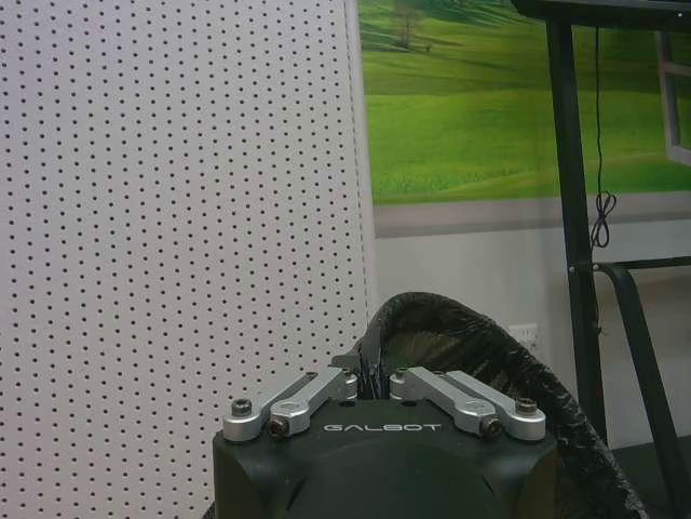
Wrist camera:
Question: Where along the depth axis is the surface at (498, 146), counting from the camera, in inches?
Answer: Estimated at 45.4 in.

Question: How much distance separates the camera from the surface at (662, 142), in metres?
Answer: 1.246 m from the camera.

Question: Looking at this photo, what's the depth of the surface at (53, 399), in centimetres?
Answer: 46.5 cm.

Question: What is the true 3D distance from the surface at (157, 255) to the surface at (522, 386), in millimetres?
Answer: It comes to 404 mm.

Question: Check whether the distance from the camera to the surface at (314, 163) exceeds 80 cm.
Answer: no

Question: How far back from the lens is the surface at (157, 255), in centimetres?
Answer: The camera is 49.1 cm from the surface at (157, 255).

